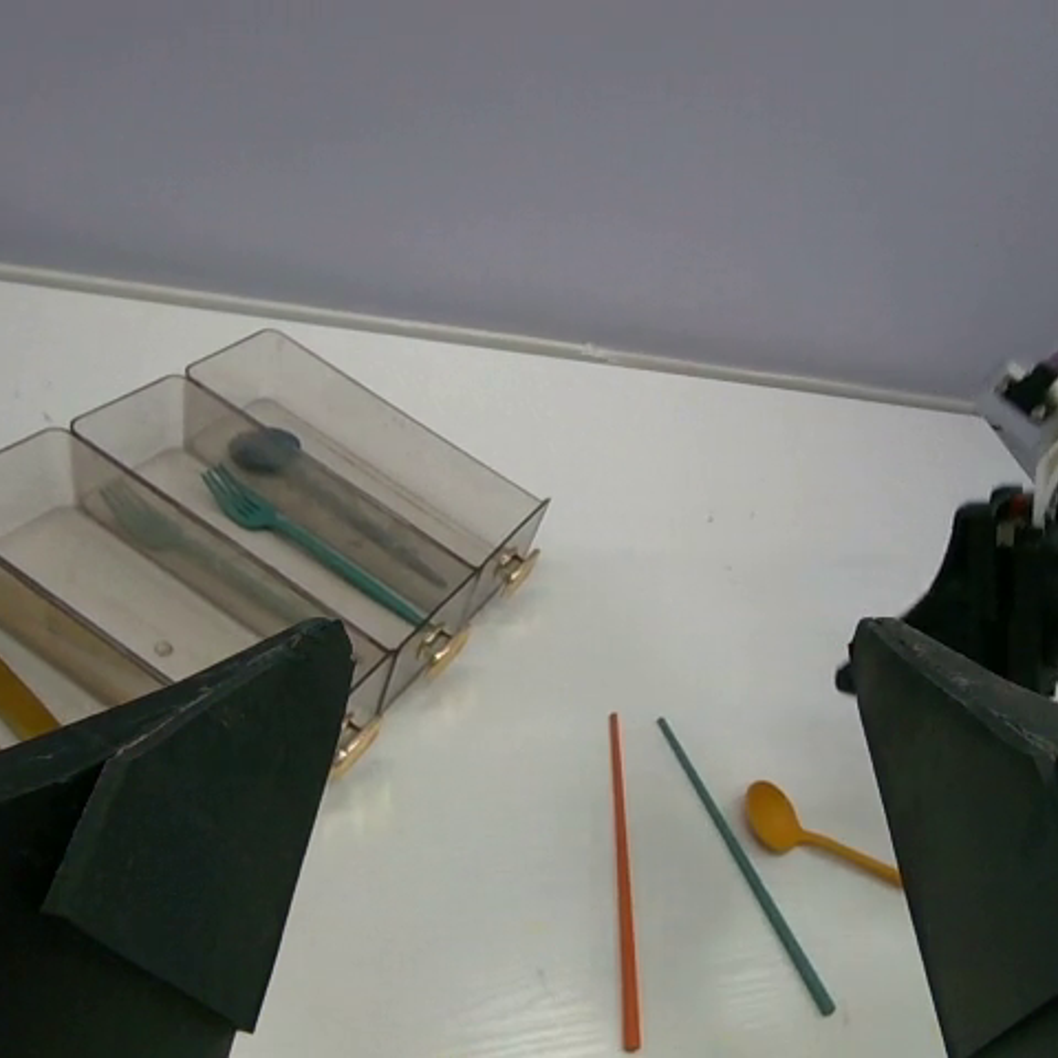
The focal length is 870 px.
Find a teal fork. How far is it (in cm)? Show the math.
Position in the image: (245, 508)
Edges: (203, 476), (388, 610)
Size in pixels = √((388 − 203)² + (610 − 476)²) = 228 px
Real size ≈ 14.6 cm
Distance = focal length × real size / size in pixels = 870 × 14.6 / 228 = 55.7 cm
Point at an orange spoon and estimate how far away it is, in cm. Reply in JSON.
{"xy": [770, 814], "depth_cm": 51.7}
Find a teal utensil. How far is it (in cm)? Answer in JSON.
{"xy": [810, 975], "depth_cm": 46.1}
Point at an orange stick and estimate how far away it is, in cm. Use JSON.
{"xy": [618, 776], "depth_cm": 50.7}
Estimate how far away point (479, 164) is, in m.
0.660
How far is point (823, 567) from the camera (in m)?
0.710
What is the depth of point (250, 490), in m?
0.542
